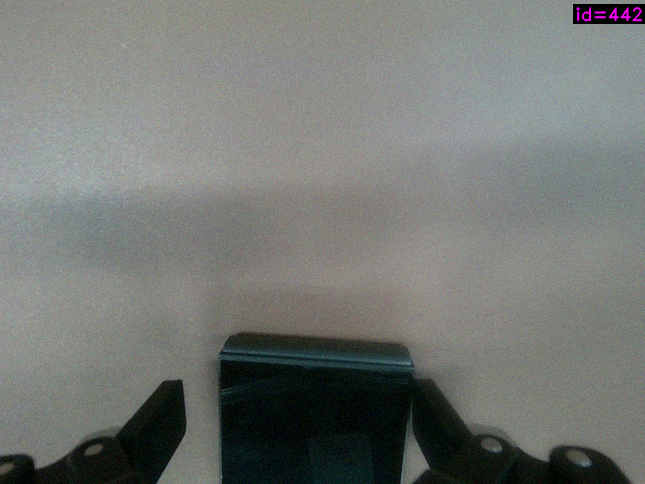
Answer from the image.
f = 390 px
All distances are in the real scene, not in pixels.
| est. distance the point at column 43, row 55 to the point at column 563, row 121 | 18.4 centimeters |
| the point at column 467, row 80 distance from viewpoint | 13.2 centimeters |
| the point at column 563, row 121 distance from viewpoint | 13.3 centimeters |
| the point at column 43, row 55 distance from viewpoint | 13.8 centimeters |
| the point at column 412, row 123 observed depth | 13.6 centimeters |
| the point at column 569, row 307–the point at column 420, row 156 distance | 8.0 centimeters |
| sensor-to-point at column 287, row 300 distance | 15.0 centimeters |
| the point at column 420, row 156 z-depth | 13.8 centimeters |
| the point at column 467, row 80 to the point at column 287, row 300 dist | 10.1 centimeters |
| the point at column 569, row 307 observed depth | 14.4 centimeters |
